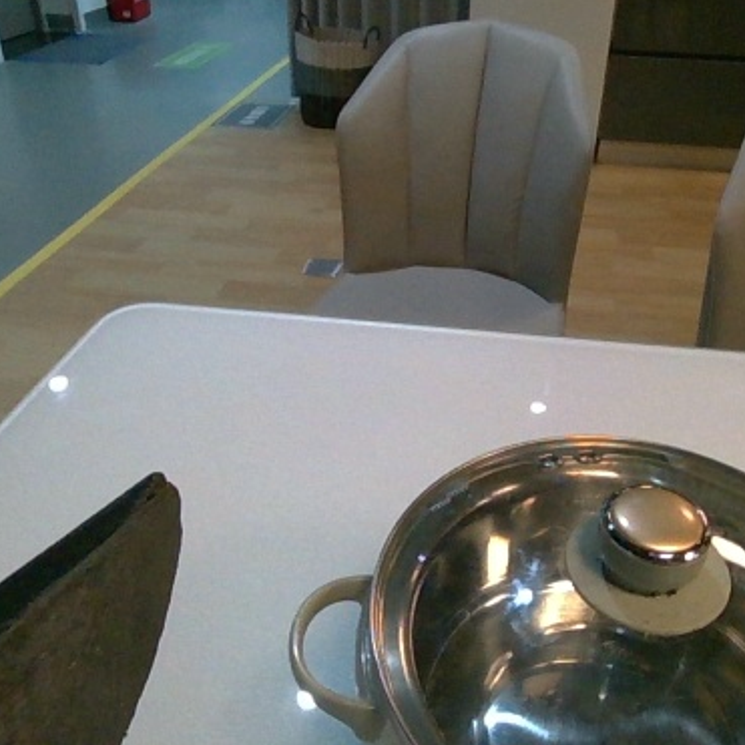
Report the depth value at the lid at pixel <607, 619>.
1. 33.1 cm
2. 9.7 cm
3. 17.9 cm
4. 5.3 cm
1. 33.1 cm
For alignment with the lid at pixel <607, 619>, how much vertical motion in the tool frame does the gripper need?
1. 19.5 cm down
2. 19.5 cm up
1. 19.5 cm down
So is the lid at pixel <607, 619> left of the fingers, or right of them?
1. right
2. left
1. right
